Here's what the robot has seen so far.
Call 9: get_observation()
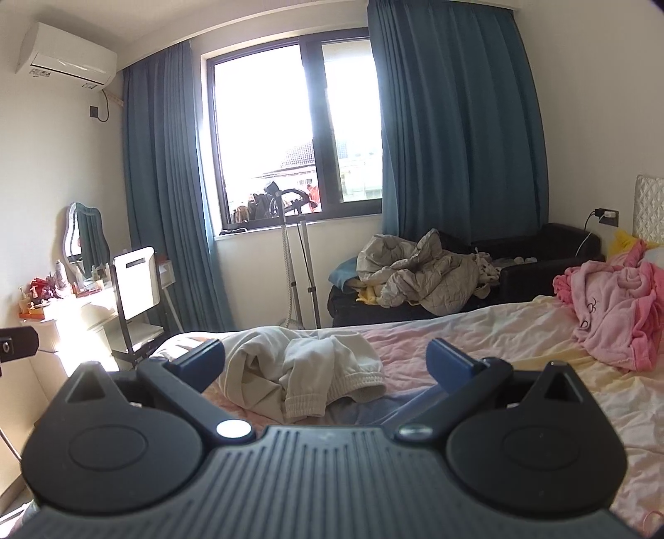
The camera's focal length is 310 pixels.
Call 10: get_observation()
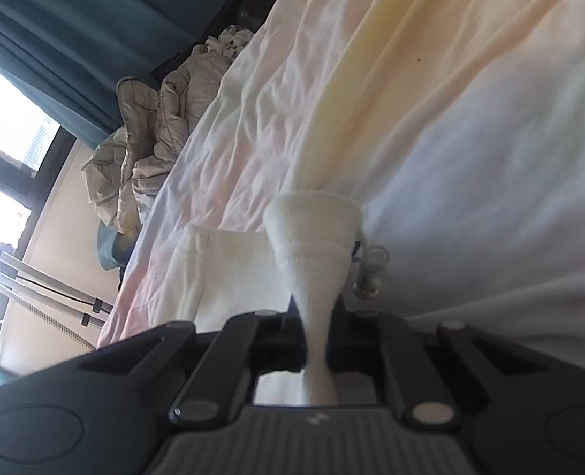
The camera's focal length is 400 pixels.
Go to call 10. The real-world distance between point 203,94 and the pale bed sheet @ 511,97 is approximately 100.0 centimetres.
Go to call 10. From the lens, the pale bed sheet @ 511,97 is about 16.0 centimetres away.
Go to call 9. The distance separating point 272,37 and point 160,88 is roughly 91.3 centimetres.
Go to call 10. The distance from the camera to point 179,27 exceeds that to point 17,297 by 25.6 centimetres.
